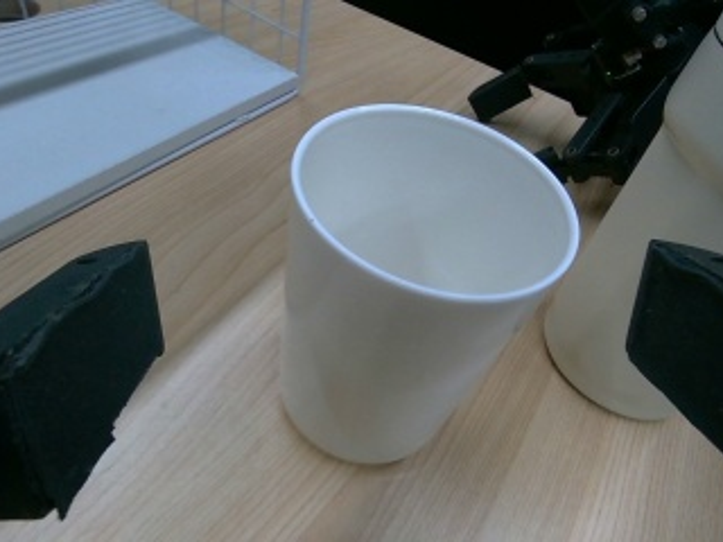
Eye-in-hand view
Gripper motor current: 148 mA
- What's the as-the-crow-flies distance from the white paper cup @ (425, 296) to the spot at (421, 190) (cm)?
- Best guess: 6.5 centimetres.
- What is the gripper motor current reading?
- 148 mA
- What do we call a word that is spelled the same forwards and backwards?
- A word that reads the same in both directions is called a palindrome.
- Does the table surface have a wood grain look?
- Yes, it does.
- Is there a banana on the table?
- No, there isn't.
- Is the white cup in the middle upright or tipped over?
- Upright
